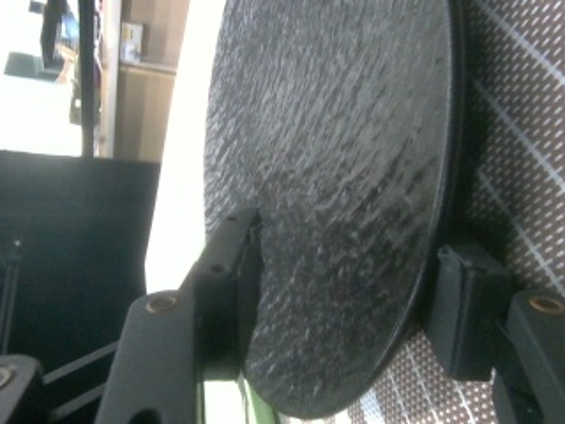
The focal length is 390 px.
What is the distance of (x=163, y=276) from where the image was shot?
0.583 m

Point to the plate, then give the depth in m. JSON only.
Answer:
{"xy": [341, 177], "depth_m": 0.118}

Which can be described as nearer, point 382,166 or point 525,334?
point 525,334

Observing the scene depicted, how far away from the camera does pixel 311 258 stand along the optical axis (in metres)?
0.150

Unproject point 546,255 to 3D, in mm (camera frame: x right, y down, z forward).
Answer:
(55, 9, 77)

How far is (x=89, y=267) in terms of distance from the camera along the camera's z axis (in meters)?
1.490

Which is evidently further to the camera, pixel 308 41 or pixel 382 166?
pixel 308 41

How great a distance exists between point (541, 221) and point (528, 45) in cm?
3.9

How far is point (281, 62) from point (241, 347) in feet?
0.452

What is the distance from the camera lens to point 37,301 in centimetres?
144.6

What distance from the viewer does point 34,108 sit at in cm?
314.1

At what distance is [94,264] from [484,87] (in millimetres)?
1615

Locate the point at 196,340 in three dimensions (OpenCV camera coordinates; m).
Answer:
(-0.014, 0.021, 0.063)

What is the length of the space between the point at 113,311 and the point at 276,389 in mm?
1565

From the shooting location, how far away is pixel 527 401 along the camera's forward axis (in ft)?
0.209

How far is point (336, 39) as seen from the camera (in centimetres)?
12.1

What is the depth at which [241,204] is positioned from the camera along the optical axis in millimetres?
220
